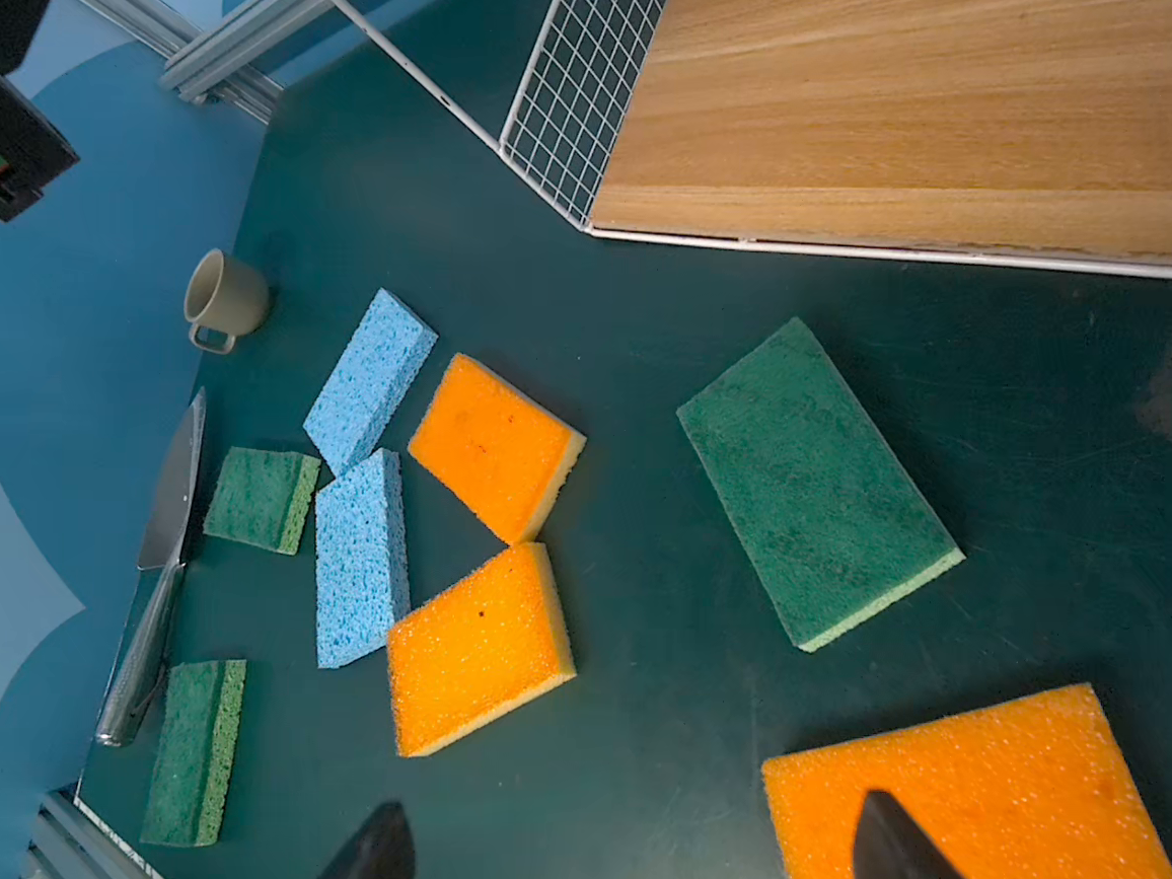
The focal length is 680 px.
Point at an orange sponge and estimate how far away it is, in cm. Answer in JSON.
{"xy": [502, 452], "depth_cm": 39.6}
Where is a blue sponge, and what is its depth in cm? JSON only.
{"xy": [386, 351], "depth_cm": 50.0}
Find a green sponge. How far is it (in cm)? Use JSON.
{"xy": [204, 684], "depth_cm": 51.6}
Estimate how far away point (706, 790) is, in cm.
29.4
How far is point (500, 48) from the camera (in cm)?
53.8
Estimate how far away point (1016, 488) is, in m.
0.26
